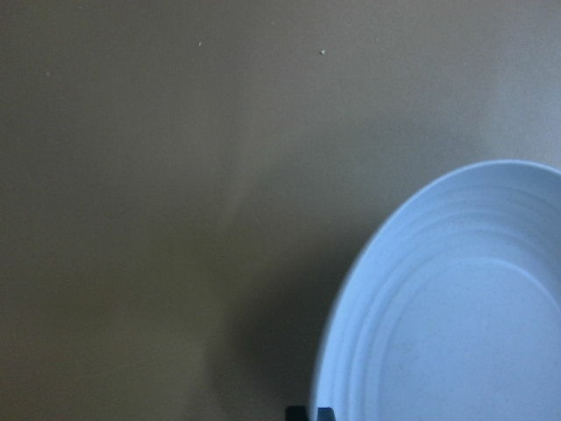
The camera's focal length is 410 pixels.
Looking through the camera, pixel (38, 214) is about 17.2 centimeters away.
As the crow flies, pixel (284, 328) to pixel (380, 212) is 8.0 centimeters.
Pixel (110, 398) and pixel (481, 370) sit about 17.3 centimeters from each other.
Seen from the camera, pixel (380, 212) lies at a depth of 22.1 centimeters.
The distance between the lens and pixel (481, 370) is 19.8 centimeters.
